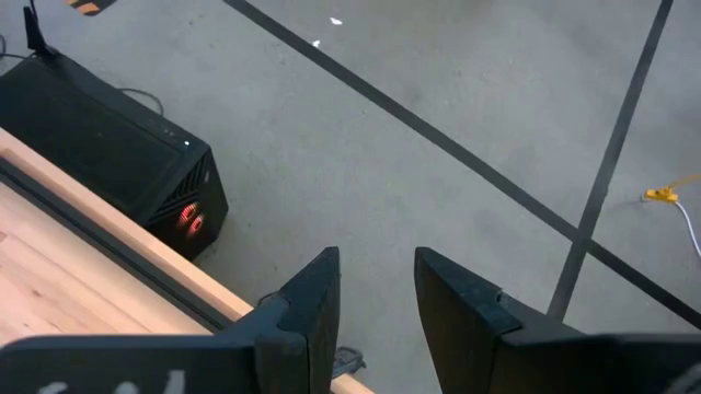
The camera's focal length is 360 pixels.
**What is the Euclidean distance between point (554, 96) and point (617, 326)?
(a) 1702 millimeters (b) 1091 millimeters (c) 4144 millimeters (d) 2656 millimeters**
b

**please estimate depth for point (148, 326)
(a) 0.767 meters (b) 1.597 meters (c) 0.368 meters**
c

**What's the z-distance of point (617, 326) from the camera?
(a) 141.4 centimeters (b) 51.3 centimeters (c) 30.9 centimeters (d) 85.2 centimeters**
a

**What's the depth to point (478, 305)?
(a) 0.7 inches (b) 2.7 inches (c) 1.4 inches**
b

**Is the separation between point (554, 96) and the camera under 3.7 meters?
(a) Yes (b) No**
a

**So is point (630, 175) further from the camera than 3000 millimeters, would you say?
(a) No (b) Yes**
a

